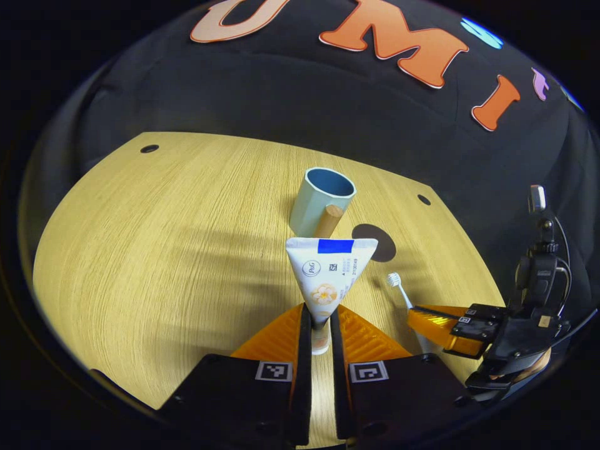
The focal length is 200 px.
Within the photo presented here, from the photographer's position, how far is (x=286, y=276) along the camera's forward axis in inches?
10.69

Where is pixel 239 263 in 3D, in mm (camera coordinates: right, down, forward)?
(-87, 61, 268)

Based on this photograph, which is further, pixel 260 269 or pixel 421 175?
pixel 421 175

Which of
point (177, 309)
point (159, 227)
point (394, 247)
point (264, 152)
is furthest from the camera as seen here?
point (264, 152)

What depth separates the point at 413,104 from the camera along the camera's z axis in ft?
1.374

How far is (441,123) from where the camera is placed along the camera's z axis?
0.445m

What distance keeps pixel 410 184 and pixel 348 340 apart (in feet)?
2.318

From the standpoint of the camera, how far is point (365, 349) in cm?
8.5

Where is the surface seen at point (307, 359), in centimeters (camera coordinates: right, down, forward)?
(0.2, 7.7, 8.0)

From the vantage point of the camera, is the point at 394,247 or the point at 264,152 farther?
the point at 264,152

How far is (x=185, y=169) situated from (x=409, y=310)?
1.741 ft

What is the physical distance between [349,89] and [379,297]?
22.40 inches

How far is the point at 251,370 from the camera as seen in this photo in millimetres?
64

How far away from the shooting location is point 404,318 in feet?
0.837

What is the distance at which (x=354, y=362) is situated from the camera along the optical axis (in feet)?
0.244

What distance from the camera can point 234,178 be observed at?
0.407 meters

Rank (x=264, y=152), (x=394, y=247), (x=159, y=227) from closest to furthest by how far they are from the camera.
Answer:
(x=159, y=227) → (x=394, y=247) → (x=264, y=152)

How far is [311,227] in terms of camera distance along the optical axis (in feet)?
1.012

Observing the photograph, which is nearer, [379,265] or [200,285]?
[200,285]

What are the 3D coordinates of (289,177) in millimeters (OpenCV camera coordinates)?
(-27, -125, 456)

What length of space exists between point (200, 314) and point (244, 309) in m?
0.058

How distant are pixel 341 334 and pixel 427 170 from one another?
744mm

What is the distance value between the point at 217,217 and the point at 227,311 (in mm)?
177
